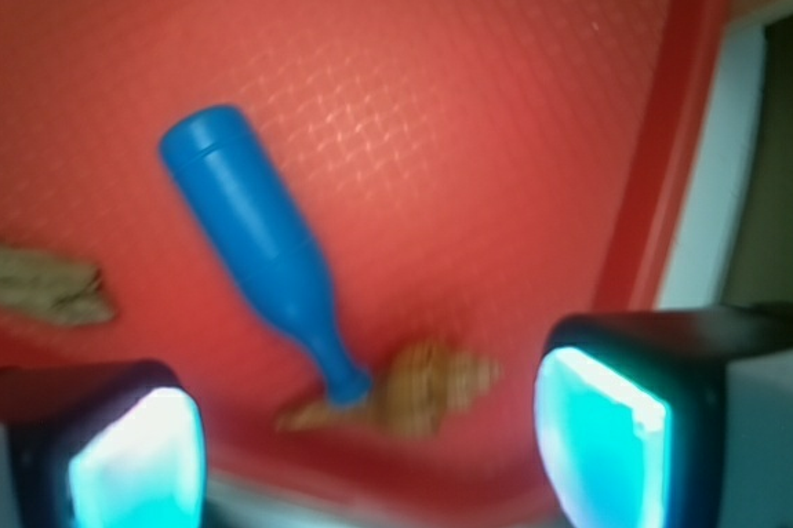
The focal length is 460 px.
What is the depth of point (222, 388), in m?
0.184
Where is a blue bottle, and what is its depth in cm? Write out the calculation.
Location: (215, 159)
Edge pixels: (191, 116), (354, 401)
Size in pixels = √((354 − 191)² + (401 − 116)²) = 328 px
True size ≈ 12.4 cm
Depth = focal length × true size / size in pixels = 460 × 12.4 / 328 = 17.4 cm
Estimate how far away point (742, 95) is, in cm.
19.4
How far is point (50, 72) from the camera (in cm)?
17.7
